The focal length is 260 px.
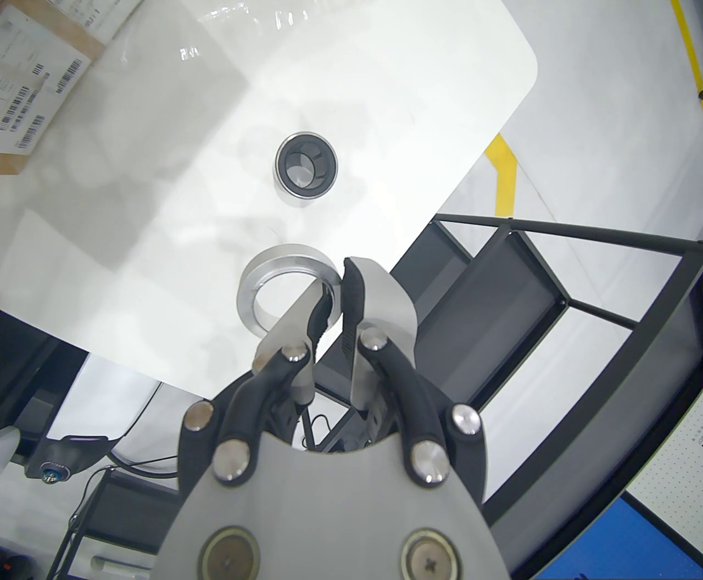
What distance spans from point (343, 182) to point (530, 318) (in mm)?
743

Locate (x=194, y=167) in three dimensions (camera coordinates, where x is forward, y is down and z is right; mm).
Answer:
(251, -108, -141)

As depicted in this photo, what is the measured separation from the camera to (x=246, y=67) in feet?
0.771

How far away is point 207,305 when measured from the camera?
0.974ft

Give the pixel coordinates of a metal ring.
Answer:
(284, 295)

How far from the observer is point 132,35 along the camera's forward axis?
20.5 cm

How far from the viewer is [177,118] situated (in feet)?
0.771

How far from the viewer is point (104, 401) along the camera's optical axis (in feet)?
1.729

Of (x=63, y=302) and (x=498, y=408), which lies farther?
(x=498, y=408)

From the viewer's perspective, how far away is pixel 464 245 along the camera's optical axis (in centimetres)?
105.8

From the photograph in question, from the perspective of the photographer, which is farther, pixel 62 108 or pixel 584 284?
pixel 584 284

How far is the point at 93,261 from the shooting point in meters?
0.254

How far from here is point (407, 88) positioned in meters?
0.273

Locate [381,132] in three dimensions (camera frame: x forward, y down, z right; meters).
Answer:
(0.280, -0.158, 0.045)

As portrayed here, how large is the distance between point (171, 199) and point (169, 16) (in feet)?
0.521

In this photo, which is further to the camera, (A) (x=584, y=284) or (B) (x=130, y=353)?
(A) (x=584, y=284)

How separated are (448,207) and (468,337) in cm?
55.5

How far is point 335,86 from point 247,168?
0.397ft
